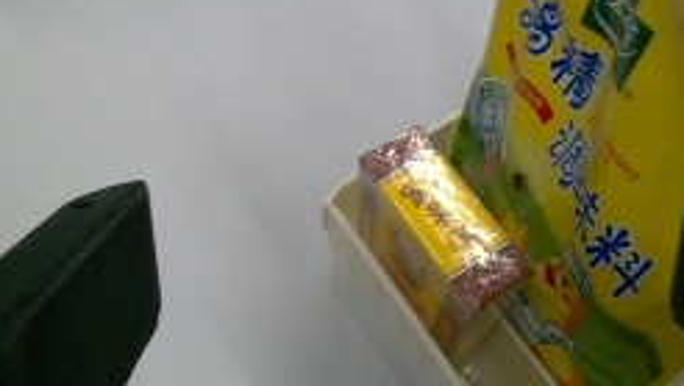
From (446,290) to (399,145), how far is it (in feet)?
0.155

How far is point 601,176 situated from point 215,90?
24.3 centimetres

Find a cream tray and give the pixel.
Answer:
[404, 334]

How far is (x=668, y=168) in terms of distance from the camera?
143 millimetres

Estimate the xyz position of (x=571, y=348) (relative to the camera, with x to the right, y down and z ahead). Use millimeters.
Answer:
(77, 52, 202)

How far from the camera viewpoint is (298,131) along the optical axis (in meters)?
0.341

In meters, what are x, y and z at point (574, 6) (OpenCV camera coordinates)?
(0.068, -0.055, 0.173)

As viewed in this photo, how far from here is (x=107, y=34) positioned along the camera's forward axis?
369 millimetres

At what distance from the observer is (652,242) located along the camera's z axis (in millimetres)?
153

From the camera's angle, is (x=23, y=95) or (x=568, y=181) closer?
(x=568, y=181)

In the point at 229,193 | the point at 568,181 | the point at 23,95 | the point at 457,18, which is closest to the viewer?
the point at 568,181

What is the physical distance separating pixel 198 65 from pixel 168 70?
1.8 cm

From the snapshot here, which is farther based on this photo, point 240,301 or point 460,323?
point 240,301

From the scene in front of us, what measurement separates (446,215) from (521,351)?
80 mm

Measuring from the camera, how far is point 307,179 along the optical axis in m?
0.327

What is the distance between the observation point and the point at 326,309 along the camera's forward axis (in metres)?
0.294

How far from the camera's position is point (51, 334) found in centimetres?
6.6

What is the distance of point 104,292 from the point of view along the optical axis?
3.08 inches
